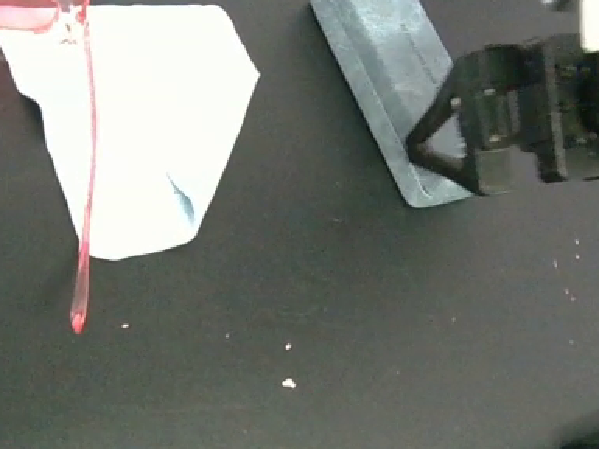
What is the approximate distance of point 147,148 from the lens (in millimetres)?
294

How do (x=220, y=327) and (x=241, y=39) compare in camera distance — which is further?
(x=241, y=39)

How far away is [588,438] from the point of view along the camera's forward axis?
360 millimetres

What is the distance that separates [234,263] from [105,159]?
7.6 cm

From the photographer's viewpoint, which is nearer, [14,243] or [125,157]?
[14,243]

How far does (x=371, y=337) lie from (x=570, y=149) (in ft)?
0.424

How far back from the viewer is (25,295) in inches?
9.22

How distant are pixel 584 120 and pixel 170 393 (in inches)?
8.70

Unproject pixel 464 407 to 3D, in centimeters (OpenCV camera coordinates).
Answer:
(9.0, 10.0, 32.7)

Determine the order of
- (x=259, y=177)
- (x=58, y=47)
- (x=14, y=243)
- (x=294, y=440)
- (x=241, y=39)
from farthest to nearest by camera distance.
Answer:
(x=241, y=39), (x=259, y=177), (x=58, y=47), (x=294, y=440), (x=14, y=243)

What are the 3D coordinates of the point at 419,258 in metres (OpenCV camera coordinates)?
(0.070, 0.021, 0.362)

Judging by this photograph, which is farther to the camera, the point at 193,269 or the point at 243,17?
the point at 243,17

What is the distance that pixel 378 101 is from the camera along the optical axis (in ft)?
1.243

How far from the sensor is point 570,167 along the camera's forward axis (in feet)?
0.923

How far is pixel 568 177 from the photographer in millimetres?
281

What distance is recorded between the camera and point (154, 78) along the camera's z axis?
1.039 ft

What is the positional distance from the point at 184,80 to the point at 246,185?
0.213 ft

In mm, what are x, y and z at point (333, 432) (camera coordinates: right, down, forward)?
(16, 97, 278)

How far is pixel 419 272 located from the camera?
1.169ft

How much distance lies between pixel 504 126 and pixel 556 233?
0.193 metres

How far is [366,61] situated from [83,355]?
24.4cm

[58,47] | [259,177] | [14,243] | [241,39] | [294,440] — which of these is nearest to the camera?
[14,243]

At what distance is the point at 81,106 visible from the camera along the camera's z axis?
28.3 centimetres
